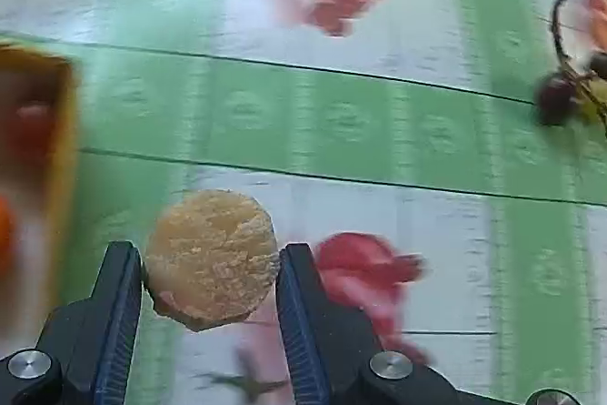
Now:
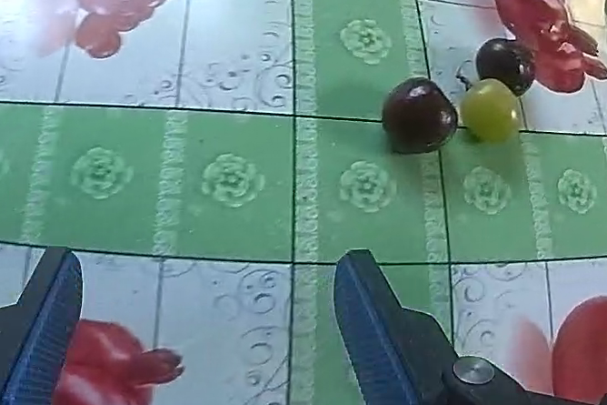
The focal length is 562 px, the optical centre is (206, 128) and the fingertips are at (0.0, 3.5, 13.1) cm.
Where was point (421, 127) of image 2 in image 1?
[560, 107]
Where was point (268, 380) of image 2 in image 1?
[481, 278]
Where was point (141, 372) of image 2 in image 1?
[395, 273]
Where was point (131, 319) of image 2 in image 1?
[383, 232]
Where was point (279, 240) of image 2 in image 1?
[478, 179]
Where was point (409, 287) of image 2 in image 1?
[557, 215]
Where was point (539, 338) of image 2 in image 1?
out of view
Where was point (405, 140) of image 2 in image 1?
[550, 115]
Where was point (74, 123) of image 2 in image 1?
[321, 83]
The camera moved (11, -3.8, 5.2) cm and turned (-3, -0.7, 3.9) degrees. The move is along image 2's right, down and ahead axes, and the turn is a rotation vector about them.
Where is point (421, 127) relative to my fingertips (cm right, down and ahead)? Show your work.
In image 1: (560, 107)
Lens distortion: too large to triangulate
Estimated depth: about 19.9 cm
Right of the camera: about 8.1 cm
Down from the camera: about 0.0 cm
Offset = (right, down, depth) - fingertips = (8.1, 0.0, 19.9) - (0.0, 3.5, 13.1) = (8.1, -3.5, 6.8) cm
If I closed now, would that point be between the fingertips? no
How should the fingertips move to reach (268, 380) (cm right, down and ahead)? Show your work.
In image 1: (481, 278)
Lens distortion: too large to triangulate
Estimated depth: about 17.6 cm
Right of the camera: about 2.1 cm
Down from the camera: about 8.5 cm
Offset = (right, down, depth) - fingertips = (2.1, 8.5, 17.6) - (0.0, 3.5, 13.1) = (2.1, 5.0, 4.5) cm
If I closed now, would that point be between the fingertips? no
